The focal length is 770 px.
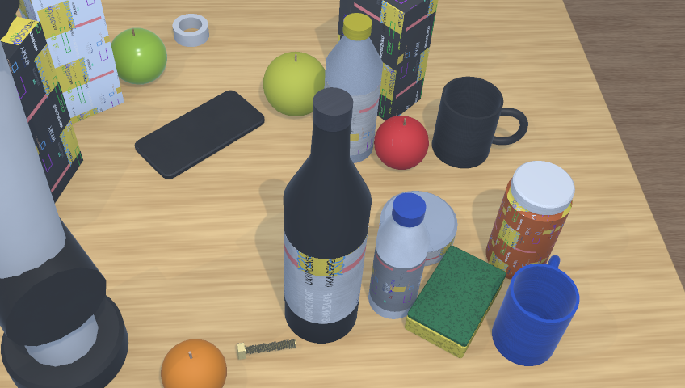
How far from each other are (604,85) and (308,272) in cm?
188.3

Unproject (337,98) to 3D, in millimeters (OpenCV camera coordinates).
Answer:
(-4, -71, 576)

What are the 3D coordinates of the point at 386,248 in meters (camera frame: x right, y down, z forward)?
(0.041, 0.051, 0.721)

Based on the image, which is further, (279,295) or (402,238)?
(279,295)

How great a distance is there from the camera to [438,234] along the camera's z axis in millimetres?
834

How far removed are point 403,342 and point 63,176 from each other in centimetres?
42.7

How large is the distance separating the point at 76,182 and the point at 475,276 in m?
0.468

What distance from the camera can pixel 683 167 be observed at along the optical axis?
2.134m

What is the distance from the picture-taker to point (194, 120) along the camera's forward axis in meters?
0.959

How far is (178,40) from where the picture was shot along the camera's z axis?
3.468 feet

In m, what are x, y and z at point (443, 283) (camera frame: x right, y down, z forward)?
(0.104, 0.092, 0.799)

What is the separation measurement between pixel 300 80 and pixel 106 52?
9.14 inches

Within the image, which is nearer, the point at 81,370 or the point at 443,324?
the point at 81,370

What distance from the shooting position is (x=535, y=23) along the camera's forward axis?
113.2 cm

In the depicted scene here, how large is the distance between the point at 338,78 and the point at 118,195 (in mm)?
288

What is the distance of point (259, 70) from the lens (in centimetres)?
103.6

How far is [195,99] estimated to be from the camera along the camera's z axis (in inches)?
39.19

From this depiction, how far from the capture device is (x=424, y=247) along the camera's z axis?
0.723m

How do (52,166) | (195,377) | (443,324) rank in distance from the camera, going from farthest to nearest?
(52,166)
(443,324)
(195,377)

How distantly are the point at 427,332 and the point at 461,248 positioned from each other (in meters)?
0.128

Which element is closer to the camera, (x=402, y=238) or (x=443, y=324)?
(x=402, y=238)

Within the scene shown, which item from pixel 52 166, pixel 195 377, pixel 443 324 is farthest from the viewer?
pixel 52 166

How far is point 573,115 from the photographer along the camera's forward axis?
3.322 ft
